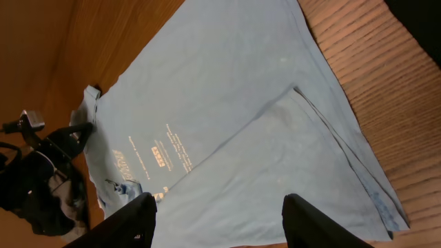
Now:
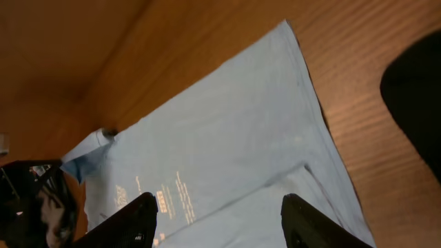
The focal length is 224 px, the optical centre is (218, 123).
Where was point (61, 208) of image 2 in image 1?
[68, 180]
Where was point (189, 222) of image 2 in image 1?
[187, 171]
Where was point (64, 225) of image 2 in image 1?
[75, 196]
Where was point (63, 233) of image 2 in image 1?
[76, 203]
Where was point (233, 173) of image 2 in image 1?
[221, 112]
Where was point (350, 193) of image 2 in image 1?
[345, 107]
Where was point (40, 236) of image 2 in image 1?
[55, 209]
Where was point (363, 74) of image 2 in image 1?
out of view
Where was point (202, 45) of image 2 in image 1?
out of view
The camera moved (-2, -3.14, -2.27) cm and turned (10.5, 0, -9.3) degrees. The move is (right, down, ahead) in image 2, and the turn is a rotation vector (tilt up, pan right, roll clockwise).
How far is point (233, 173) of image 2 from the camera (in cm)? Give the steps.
Match in image 1: (221, 112)
Lens distortion: small
Corrected for the turn = (221, 112) rotated by (-10.5, 0, 9.3) degrees = (219, 154)
Shift in y = 154 - 173 = -19 px
Pixels from centre = 154 - 123 = 31 px
Depth = (focal length * move down - pixels from centre * move ahead) / shift = (224 * (-3.14) - 31 * (-2.27)) / (-19) = (-703.36 - (-70.37)) / (-19) = -632.99 / (-19) = 33.3 cm
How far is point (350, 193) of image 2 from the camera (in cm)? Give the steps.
Match in image 1: (345, 107)
Lens distortion: small
Corrected for the turn = (345, 107) rotated by (-10.5, 0, 9.3) degrees = (344, 169)
Shift in y = 169 - 193 = -24 px
Pixels from centre = 169 - 123 = 46 px
Depth = (focal length * move down - pixels from centre * move ahead) / shift = (224 * (-3.14) - 46 * (-2.27)) / (-24) = (-703.36 - (-104.42)) / (-24) = -598.94 / (-24) = 25.0 cm
